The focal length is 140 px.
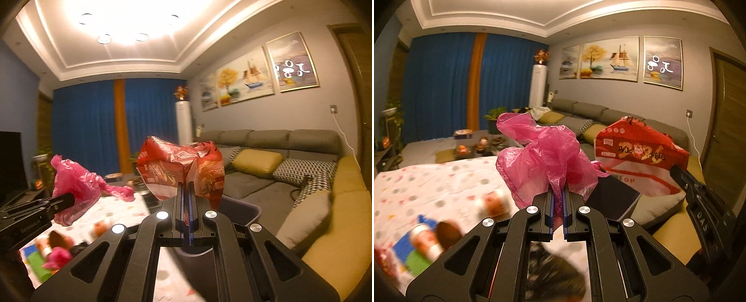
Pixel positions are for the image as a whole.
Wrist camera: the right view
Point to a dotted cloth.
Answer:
(420, 185)

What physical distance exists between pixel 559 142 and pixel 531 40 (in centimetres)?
394.3

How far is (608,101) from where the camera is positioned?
214.8 centimetres

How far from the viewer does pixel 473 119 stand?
8.980 feet

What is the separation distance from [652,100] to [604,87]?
873 mm

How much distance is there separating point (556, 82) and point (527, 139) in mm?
3400

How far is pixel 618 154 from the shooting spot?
0.216 meters

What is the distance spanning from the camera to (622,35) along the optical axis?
161.4 centimetres

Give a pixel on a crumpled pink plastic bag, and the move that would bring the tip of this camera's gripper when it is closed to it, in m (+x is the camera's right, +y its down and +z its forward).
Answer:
(546,153), offset (-0.010, -0.030, -0.012)

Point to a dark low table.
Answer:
[465,156]

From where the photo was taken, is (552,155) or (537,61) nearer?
(552,155)

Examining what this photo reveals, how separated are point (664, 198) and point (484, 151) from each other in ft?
4.388

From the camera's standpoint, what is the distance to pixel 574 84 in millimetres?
2693

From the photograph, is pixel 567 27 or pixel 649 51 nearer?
pixel 649 51

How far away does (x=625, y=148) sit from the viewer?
0.204 m

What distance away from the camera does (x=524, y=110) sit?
2.807 meters

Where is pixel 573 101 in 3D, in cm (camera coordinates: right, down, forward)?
(27.9, -90.4, 264.0)

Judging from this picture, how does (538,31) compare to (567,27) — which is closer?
(567,27)

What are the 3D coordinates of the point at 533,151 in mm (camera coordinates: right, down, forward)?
(-22, 3, 121)

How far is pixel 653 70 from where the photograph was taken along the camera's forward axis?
142.1 centimetres
